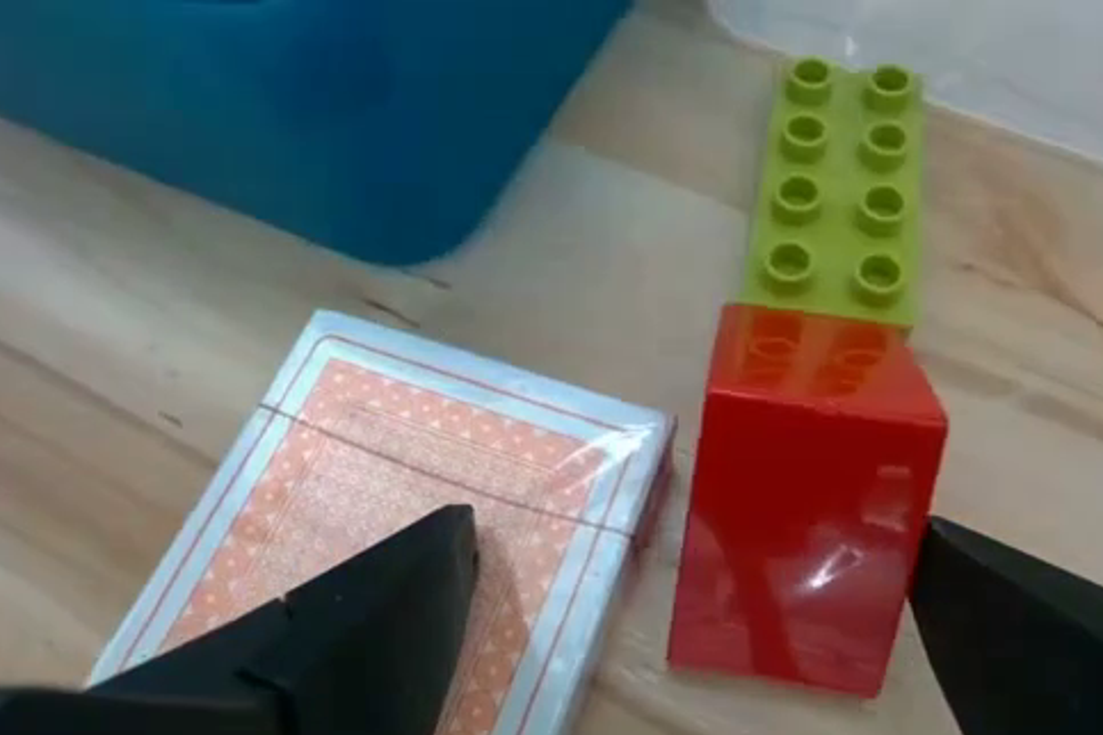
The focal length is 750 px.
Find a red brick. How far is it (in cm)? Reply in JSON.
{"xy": [809, 530], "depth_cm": 9.9}
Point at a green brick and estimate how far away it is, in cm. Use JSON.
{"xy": [836, 188], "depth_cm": 15.0}
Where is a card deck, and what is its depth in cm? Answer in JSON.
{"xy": [375, 469], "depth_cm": 11.7}
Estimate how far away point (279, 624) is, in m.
0.069
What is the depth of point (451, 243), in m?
0.154
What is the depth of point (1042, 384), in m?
0.138
